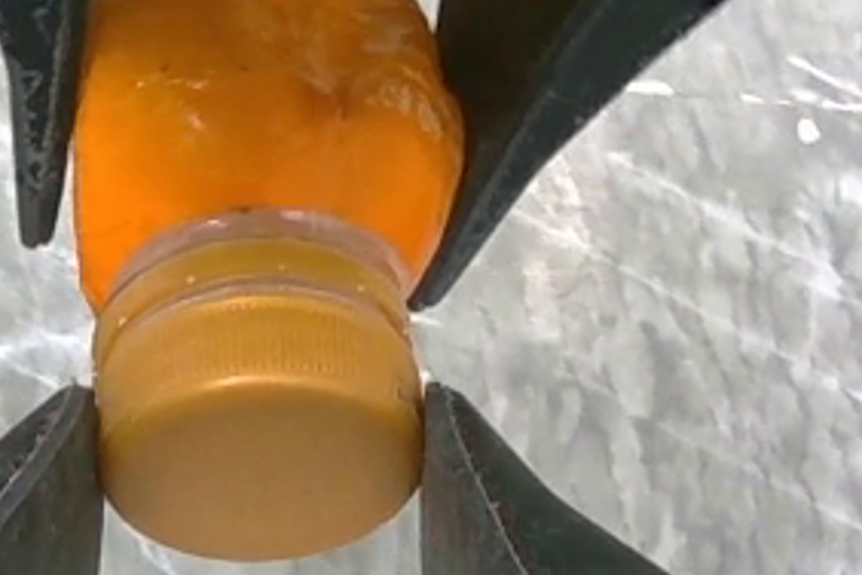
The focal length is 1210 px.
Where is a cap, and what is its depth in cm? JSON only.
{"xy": [255, 356], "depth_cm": 13.1}
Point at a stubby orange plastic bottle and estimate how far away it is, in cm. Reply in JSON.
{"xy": [267, 126], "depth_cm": 15.1}
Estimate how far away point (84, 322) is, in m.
0.357
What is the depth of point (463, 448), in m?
0.121
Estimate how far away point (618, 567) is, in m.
0.090
